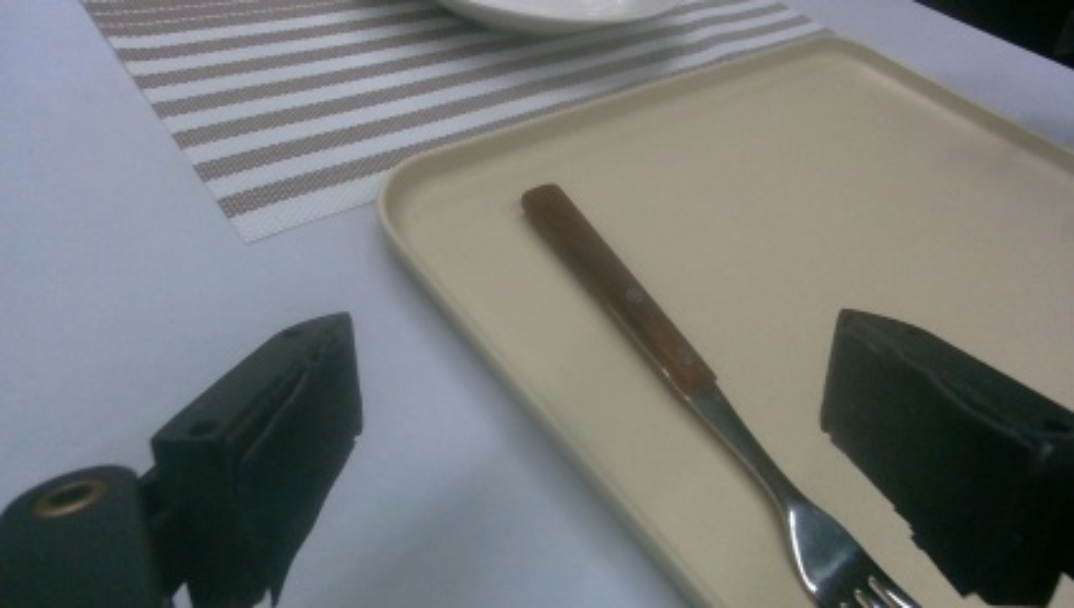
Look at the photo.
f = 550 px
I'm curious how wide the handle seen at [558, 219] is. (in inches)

0.6 inches

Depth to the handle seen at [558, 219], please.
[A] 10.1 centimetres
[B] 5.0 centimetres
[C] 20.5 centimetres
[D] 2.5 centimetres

C

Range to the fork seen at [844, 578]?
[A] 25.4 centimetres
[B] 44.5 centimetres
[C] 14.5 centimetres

C

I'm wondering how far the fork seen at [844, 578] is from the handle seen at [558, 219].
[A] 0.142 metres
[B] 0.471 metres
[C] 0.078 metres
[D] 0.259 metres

A

